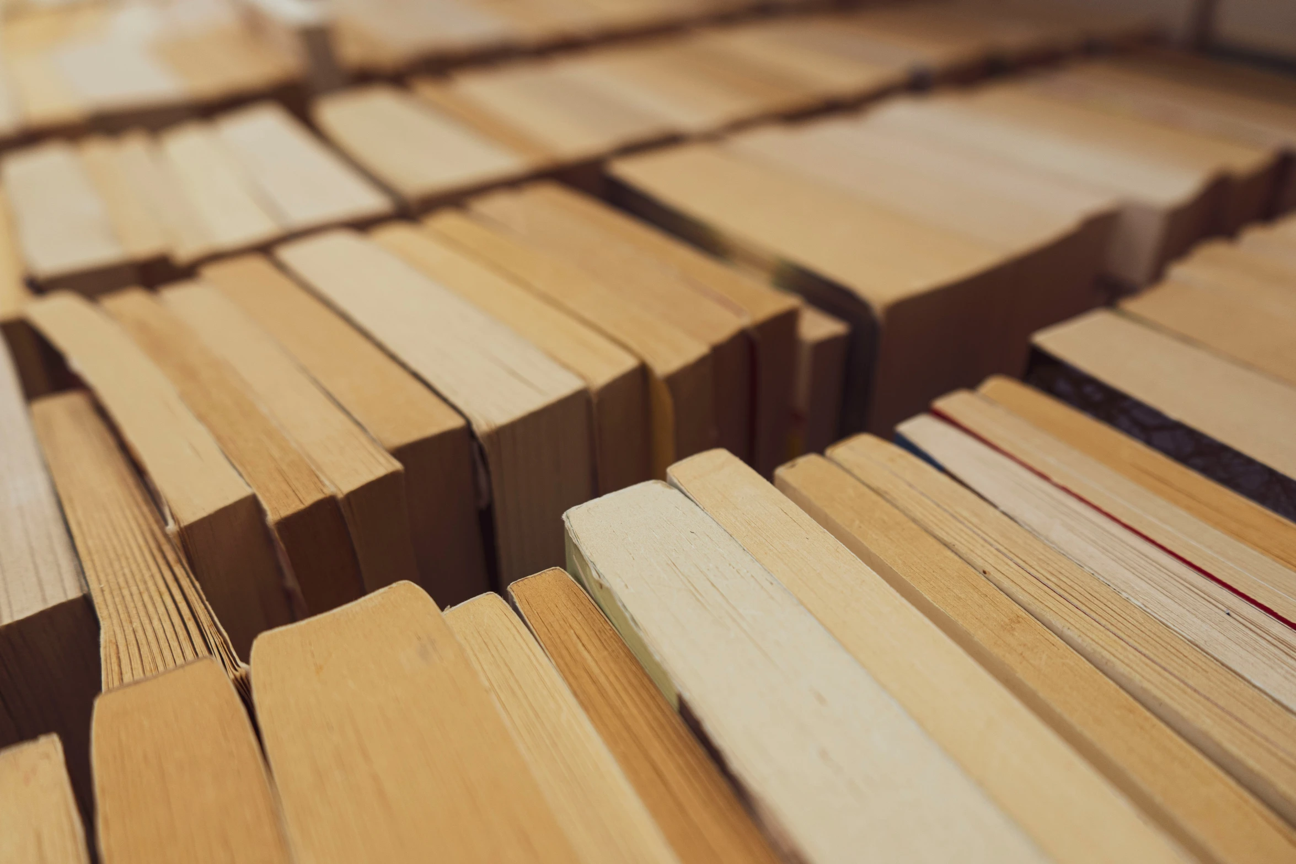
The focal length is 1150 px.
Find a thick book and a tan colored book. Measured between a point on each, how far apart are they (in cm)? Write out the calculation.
Thick book: at (176, 465), depth ≈ 25.6 cm
Tan colored book: at (844, 269), depth ≈ 32.7 cm
Offset in the image plane ≈ 16.9 cm
Depth offset = 32.7 - 25.6 = 7.1 cm
Straight-line distance = sqrt(offset in the image plane^2 + depth offset^2) = sqrt(16.9^2 + 7.1^2) = 18.3 cm
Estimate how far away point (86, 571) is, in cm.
24.1
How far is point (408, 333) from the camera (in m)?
0.299
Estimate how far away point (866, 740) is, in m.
0.194
